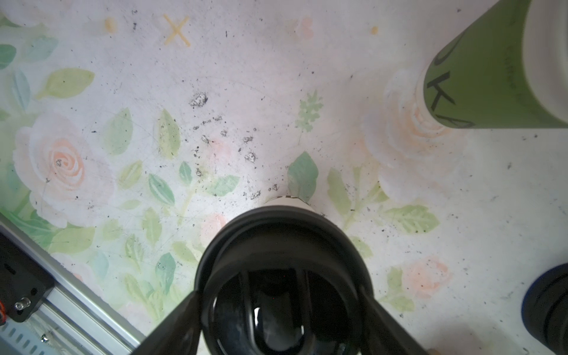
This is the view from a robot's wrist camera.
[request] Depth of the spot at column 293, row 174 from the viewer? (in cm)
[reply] 19.9
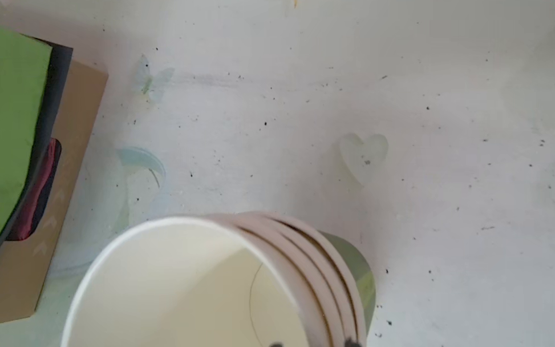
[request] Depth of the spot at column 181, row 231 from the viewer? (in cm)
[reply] 11.8
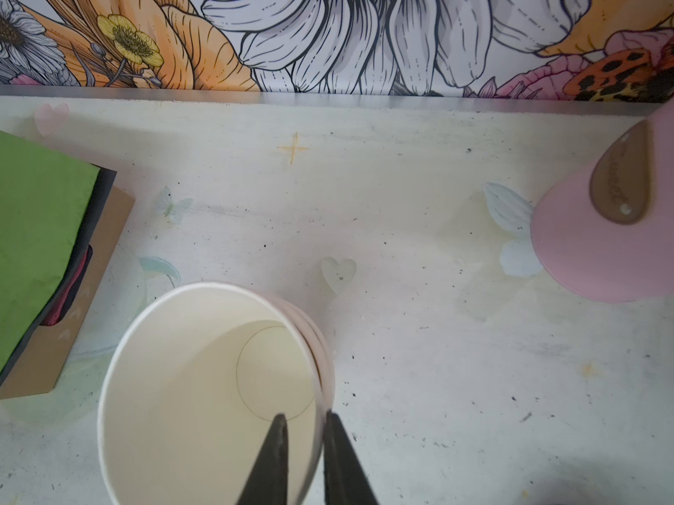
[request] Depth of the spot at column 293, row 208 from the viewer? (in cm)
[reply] 28.9
